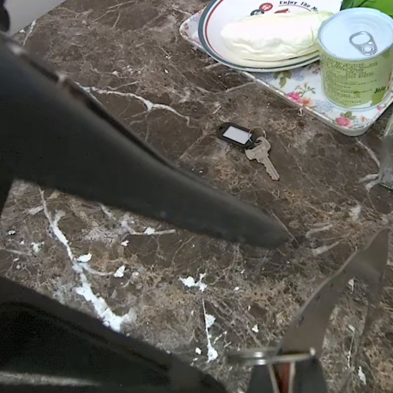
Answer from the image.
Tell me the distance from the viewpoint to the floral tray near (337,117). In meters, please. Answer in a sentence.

Relative to the camera, the floral tray near (337,117) sits at a depth of 0.360m.

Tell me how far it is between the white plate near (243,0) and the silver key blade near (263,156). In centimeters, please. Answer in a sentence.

distance from the white plate near (243,0) to the silver key blade near (263,156) is roughly 24.9cm

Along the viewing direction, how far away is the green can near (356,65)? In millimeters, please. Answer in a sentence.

The green can near (356,65) appears at a camera distance of 315mm.

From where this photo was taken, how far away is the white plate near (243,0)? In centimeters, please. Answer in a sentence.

The z-distance from the camera to the white plate near (243,0) is 49.8cm.

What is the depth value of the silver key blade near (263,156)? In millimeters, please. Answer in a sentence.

Along the camera's viewing axis, the silver key blade near (263,156) is 367mm out.

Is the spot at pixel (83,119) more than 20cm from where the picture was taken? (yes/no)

No.

